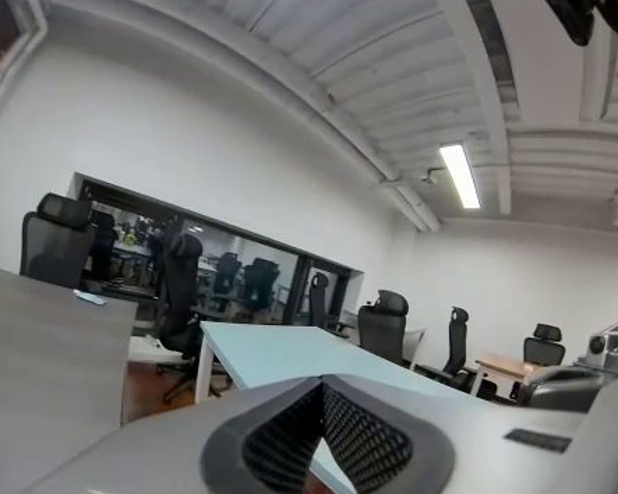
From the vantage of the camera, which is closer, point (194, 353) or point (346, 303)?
point (194, 353)

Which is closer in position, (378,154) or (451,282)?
(378,154)

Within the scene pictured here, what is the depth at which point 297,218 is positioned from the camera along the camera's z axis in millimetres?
2357

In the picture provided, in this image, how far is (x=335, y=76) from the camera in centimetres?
171.9

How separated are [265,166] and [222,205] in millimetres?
604

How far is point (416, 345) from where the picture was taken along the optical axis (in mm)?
2704

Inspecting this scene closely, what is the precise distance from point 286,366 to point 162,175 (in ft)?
5.623

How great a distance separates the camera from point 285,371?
25.25 inches

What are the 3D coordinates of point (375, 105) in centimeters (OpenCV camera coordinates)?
(67.0, -147.9, 193.0)

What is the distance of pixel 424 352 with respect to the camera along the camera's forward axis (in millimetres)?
2610

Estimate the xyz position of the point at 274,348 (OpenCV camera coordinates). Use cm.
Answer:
(-15.3, 43.4, 83.4)

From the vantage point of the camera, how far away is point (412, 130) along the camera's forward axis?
2088 millimetres

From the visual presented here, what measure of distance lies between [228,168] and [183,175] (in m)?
0.405

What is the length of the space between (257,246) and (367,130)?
1.901 metres

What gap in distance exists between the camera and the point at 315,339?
3.629 feet

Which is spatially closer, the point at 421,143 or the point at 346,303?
the point at 421,143

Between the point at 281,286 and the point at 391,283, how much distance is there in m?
1.902

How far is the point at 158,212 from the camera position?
1.693m

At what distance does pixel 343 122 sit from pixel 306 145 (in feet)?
2.587

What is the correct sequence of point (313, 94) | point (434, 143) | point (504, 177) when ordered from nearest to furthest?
point (313, 94), point (504, 177), point (434, 143)

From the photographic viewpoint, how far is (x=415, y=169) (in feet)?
9.044

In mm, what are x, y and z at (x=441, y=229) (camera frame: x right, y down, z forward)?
(2120, -318, 3051)

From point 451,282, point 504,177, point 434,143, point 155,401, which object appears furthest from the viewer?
point 451,282
